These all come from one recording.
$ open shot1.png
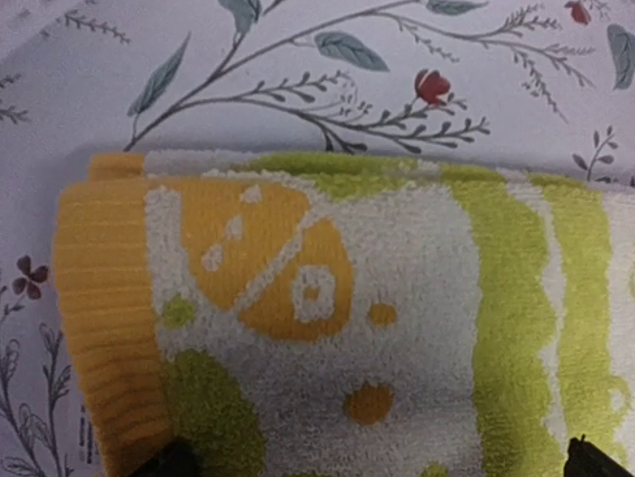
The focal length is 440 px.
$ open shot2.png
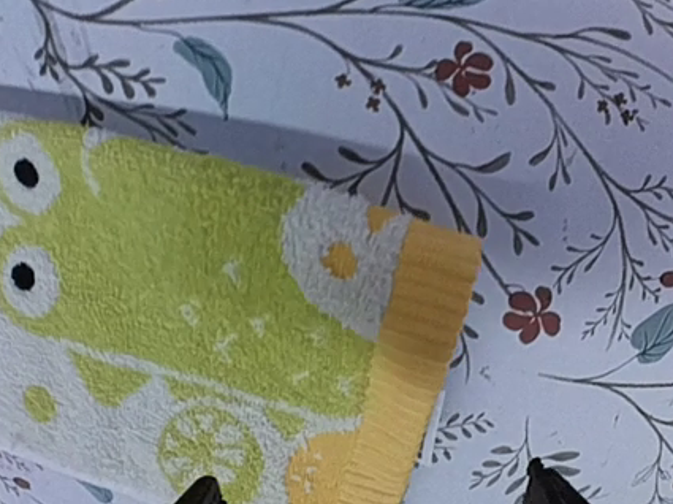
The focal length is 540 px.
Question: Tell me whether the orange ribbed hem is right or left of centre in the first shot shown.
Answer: left

